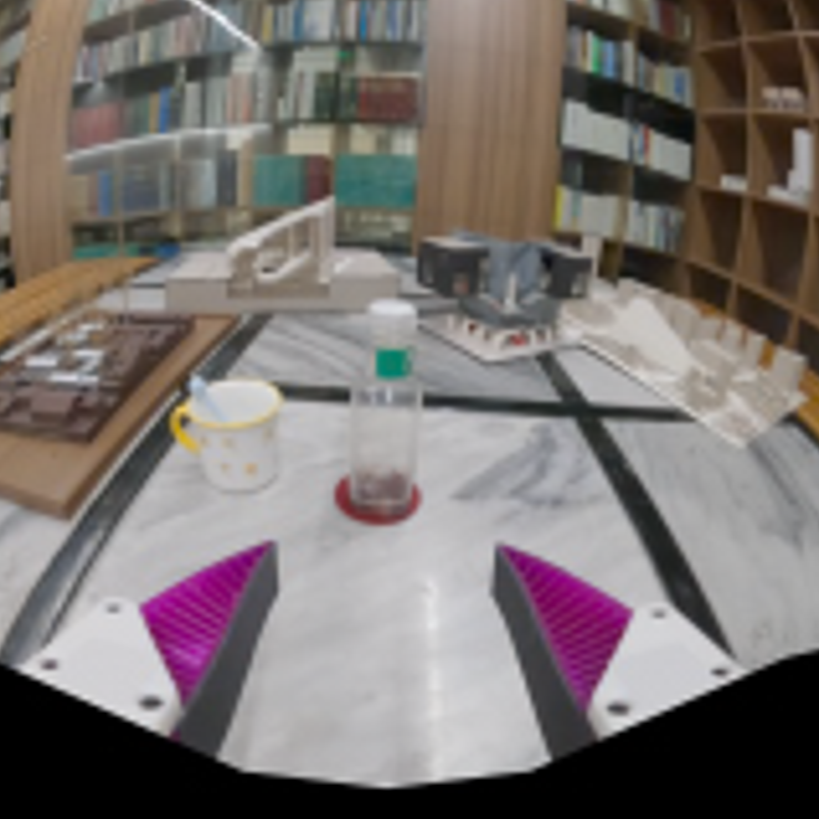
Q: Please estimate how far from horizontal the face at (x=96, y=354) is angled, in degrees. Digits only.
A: 4
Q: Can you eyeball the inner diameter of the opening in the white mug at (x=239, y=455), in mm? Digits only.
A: 89
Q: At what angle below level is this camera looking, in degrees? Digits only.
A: 30
